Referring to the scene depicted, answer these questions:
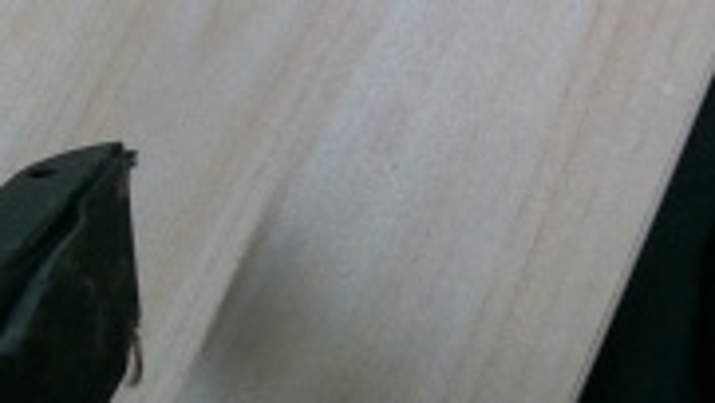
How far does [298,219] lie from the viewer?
0.115m

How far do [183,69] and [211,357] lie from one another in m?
0.042

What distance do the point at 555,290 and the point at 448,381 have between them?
0.017 metres

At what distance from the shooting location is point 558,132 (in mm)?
109

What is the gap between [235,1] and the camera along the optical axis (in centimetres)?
12.6

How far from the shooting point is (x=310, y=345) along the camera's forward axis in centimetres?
11.0

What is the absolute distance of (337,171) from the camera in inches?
4.53

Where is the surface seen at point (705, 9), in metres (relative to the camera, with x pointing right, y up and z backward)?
(0.045, 0.025, -0.108)

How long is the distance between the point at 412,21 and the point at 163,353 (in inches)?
2.20

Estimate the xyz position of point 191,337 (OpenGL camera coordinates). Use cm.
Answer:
(-2.2, -1.8, -11.5)

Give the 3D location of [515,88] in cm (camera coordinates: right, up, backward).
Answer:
(2.1, 1.5, -11.2)

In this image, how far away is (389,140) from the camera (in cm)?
11.4

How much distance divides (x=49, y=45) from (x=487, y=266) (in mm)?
76

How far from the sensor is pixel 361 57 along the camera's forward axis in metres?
0.118

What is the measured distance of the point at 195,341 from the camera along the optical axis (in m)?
0.114

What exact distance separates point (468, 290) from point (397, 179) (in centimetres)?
1.7

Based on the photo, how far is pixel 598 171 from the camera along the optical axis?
10.7 cm
